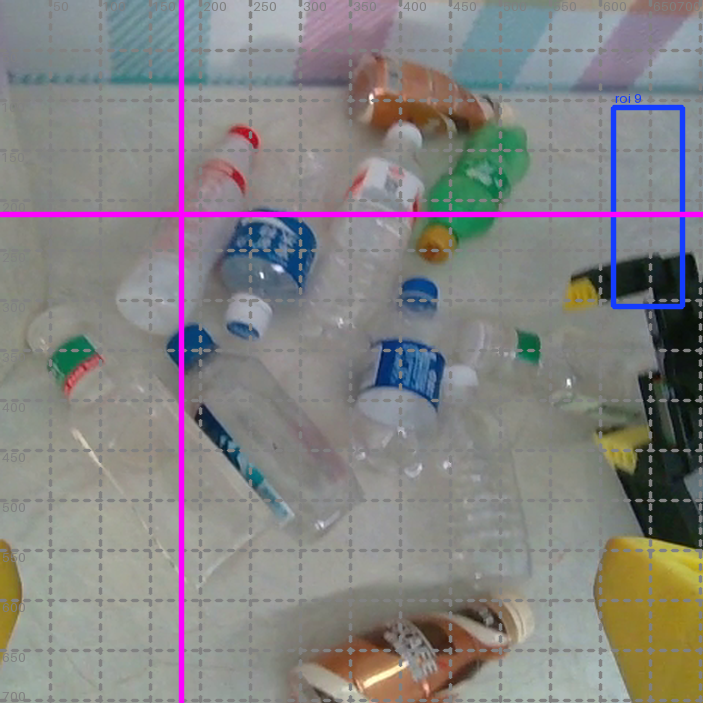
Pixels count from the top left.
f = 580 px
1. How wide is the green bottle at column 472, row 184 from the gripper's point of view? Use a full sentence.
The span of the green bottle at column 472, row 184 from edge to edge is 5.3 centimeters.
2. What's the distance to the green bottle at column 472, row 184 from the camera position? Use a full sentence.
The range from the camera to the green bottle at column 472, row 184 is 47.6 centimeters.
